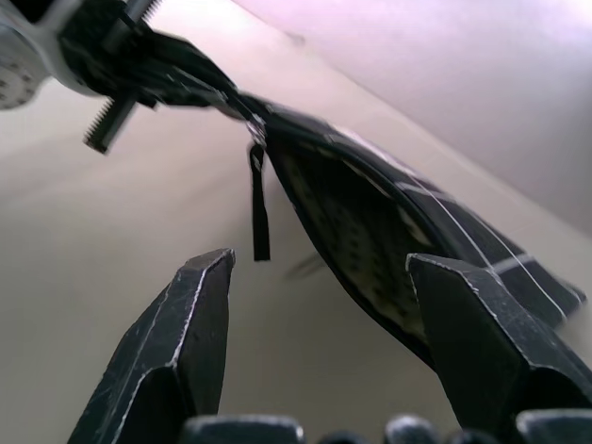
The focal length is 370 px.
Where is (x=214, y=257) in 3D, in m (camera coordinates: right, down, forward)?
(-0.019, 0.008, 0.087)

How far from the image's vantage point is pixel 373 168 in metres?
0.16

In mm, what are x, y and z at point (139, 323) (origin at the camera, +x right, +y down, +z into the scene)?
(-28, 18, 67)

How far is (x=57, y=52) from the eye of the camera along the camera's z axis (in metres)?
0.19

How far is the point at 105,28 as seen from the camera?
0.19 metres

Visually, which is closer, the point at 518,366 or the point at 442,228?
the point at 518,366

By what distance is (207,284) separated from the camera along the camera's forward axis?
0.08 metres

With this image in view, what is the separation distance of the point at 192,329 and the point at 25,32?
0.20 metres

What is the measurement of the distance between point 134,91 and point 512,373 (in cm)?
21.8

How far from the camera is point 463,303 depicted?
7.5 centimetres

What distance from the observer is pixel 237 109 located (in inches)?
7.47

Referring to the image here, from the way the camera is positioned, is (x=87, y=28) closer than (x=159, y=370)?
No

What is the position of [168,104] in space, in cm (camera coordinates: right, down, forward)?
(-7.2, -6.6, 20.7)

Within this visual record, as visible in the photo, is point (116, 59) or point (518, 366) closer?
point (518, 366)

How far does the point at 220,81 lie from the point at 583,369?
18.3 cm

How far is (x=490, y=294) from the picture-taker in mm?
71

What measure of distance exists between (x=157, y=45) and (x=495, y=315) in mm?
201

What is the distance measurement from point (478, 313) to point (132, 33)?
0.680ft

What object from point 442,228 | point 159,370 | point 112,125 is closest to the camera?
point 159,370

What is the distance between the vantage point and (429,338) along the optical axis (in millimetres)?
92

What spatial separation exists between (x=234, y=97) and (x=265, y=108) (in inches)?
0.75

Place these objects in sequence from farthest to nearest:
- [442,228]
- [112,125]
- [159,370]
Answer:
[112,125], [442,228], [159,370]

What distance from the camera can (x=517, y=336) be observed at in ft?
0.20
